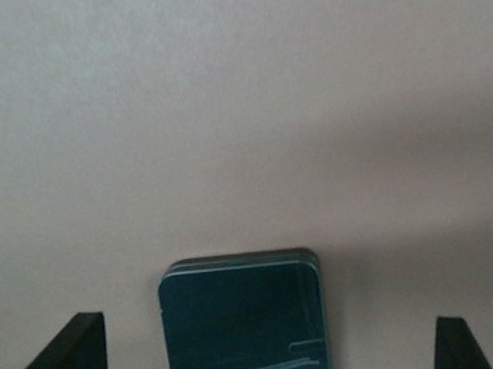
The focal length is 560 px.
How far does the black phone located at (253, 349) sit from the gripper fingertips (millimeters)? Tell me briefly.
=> The black phone located at (253, 349) is 95 millimetres away.
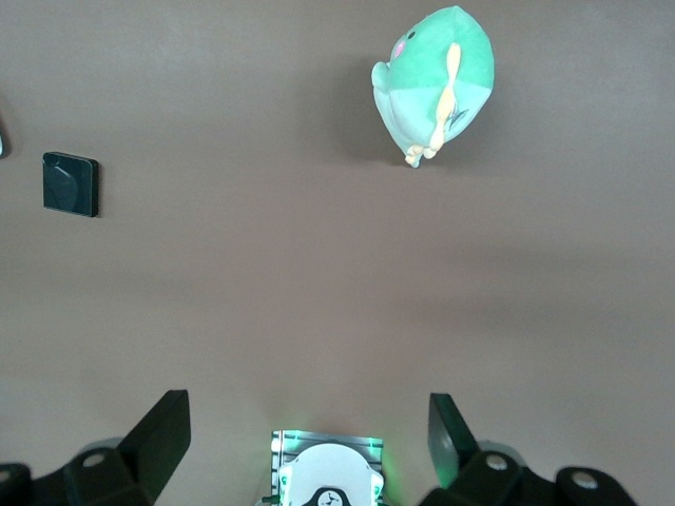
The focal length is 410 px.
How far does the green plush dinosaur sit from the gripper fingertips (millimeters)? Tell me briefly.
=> The green plush dinosaur is 319 millimetres away.
